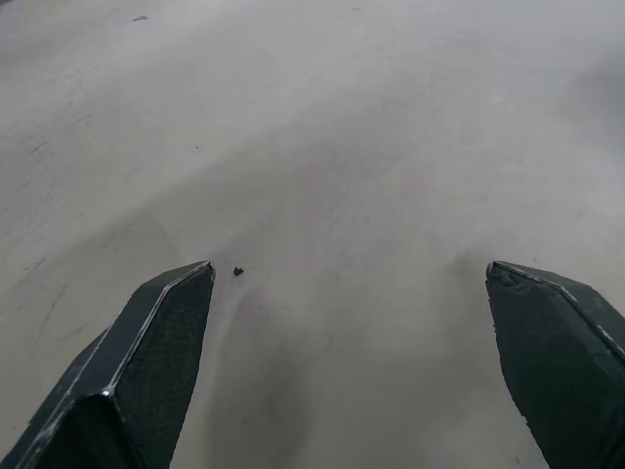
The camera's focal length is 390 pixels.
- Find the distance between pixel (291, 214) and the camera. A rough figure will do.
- around 13 centimeters
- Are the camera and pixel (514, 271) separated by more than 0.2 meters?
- no
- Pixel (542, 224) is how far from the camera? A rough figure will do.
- around 12 centimeters
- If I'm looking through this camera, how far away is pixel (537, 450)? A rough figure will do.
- around 8 centimeters
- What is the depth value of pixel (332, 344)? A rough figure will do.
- around 10 centimeters
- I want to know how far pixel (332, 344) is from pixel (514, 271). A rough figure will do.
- around 5 centimeters
